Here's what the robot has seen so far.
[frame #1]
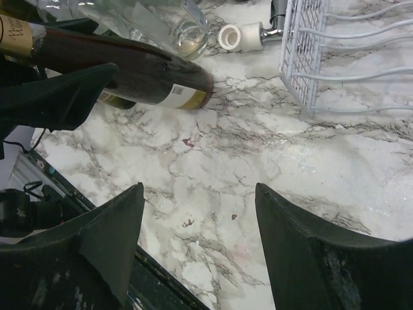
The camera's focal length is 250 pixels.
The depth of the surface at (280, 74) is 215 millimetres.
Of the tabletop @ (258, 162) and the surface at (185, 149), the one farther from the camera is the surface at (185, 149).
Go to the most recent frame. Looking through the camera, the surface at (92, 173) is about 556 millimetres away.
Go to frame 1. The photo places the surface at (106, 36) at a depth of 263 millimetres.
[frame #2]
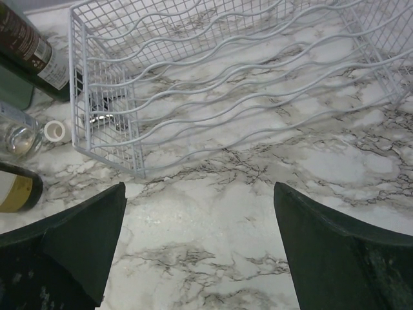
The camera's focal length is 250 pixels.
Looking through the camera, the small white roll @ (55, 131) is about 403 millimetres away.
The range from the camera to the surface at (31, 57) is 375 millimetres.
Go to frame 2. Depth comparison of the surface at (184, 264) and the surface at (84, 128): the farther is the surface at (184, 264).
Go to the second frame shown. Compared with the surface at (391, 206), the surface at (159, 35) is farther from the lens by 171 millimetres.
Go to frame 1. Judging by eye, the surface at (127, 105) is 510 millimetres from the camera.
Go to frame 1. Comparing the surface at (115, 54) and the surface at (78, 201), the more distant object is the surface at (78, 201).
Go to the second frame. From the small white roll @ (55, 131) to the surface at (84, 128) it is 160 millimetres.
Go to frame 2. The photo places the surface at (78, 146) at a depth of 259 millimetres.
